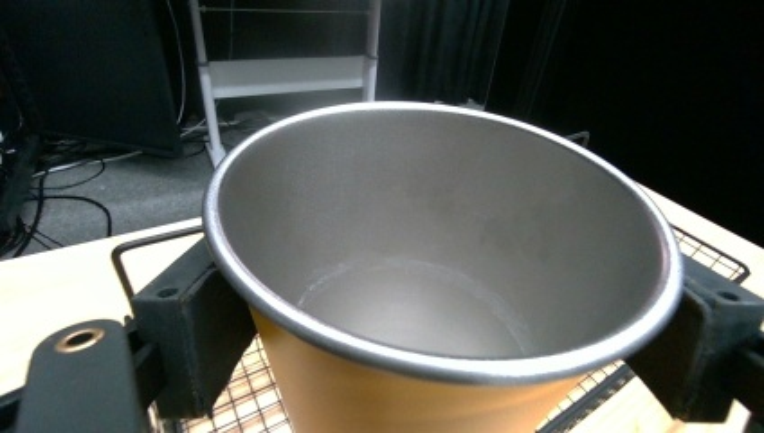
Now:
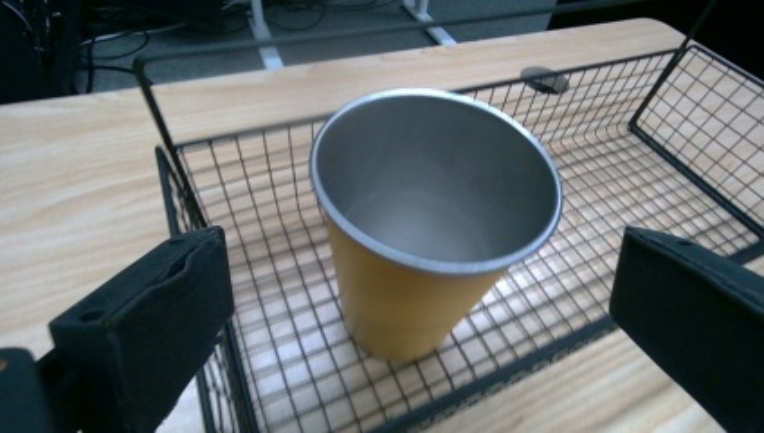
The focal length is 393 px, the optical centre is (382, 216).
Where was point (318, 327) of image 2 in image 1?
out of view
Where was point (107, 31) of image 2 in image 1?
[62, 162]
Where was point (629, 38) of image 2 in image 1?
hidden
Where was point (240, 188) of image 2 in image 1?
hidden
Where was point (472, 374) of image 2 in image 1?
out of view
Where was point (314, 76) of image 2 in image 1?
hidden
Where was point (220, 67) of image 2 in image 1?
[177, 189]
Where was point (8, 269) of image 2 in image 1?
out of view
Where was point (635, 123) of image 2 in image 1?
hidden
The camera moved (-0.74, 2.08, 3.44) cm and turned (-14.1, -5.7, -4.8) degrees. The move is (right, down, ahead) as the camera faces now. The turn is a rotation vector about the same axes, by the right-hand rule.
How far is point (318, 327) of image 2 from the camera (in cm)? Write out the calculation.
Same point in image 1: out of view, so can't triangulate
Depth by eye ≈ 21.0 cm
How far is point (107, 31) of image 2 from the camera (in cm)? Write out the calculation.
Same point in image 1: (62, 162)
Lens distortion: small
With the camera's turn undone = (62, 162) rotated by (14.1, 5.7, 4.8) degrees = (112, 40)
Shift in y = 40 − 31 = 9 px, too small to triangulate
Depth by eye ≈ 149.4 cm
